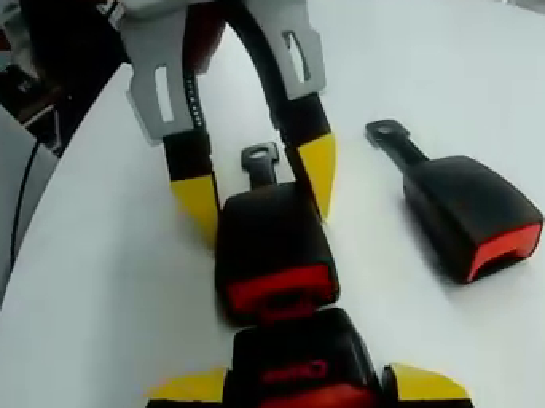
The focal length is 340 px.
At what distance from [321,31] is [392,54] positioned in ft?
0.705

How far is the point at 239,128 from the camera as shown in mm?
303

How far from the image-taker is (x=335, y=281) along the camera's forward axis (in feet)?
0.447

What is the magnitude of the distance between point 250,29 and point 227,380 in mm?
156

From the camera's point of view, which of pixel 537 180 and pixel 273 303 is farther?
pixel 537 180

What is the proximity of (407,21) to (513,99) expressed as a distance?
15.09 inches

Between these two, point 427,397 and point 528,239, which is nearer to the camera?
point 427,397

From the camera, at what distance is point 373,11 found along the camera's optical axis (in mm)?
655

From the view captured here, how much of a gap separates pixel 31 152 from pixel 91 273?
0.247 metres

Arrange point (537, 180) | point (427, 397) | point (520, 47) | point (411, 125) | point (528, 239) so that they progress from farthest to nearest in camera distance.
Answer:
point (520, 47)
point (411, 125)
point (537, 180)
point (528, 239)
point (427, 397)

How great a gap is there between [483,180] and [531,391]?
0.105 metres

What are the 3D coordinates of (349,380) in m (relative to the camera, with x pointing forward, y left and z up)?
(0.096, -0.024, -0.057)

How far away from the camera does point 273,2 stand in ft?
0.484

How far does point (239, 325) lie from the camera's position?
5.86 inches

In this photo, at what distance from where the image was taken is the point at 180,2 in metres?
0.121

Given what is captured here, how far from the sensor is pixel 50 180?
33.8 cm

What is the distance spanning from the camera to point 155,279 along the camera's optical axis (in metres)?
0.184

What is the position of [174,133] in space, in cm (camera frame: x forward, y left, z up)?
(15.8, 4.8, 3.5)

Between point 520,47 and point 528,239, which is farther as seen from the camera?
point 520,47

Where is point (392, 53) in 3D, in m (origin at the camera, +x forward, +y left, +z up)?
(0.398, -0.156, 0.204)

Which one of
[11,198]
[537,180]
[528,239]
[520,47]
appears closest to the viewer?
[528,239]

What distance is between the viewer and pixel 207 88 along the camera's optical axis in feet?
1.365

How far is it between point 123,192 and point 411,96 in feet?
0.897
